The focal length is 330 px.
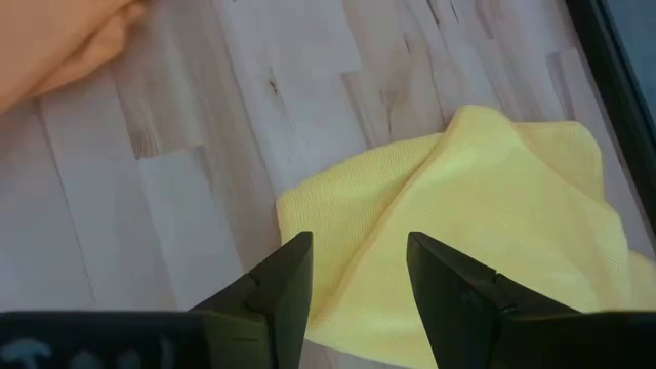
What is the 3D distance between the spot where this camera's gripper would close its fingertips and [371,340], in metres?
0.139

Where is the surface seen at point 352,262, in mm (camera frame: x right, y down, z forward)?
(15, 52, 229)

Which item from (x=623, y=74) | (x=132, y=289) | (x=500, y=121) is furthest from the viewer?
(x=623, y=74)

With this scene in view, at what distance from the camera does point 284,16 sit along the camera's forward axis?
0.253 meters

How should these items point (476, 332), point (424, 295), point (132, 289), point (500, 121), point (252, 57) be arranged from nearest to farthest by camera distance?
point (476, 332)
point (424, 295)
point (132, 289)
point (252, 57)
point (500, 121)

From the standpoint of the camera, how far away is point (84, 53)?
0.698ft

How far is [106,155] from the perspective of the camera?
0.212m

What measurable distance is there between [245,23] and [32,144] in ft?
0.524

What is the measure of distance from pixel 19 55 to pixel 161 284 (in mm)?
169

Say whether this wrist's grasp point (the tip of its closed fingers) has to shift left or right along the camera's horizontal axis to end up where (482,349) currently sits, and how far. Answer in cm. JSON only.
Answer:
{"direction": "right", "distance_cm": 1.9}

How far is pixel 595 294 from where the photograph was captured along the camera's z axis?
0.852 ft

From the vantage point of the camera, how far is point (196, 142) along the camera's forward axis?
0.226 meters

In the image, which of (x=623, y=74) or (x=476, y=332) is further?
(x=623, y=74)

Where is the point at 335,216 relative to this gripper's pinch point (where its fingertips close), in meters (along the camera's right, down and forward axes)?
(-0.007, 0.002, 0.124)

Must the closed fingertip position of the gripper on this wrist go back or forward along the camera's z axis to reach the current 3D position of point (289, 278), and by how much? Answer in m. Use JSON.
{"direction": "back", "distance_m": 0.038}

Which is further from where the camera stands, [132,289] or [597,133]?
[597,133]

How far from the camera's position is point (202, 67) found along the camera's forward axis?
234 millimetres

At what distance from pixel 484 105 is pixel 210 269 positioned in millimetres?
252

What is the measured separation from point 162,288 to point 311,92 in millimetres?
168

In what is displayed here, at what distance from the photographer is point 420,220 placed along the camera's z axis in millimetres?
244

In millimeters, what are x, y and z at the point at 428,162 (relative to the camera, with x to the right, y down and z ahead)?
(73, -18, 248)

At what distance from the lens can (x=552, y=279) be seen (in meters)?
0.258

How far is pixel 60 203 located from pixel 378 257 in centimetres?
20.6

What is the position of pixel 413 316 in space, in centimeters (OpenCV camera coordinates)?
(5.8, 9.0, 23.1)

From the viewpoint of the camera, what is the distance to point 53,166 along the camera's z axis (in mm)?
205

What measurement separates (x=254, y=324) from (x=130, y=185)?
202 millimetres

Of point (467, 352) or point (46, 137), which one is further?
point (46, 137)
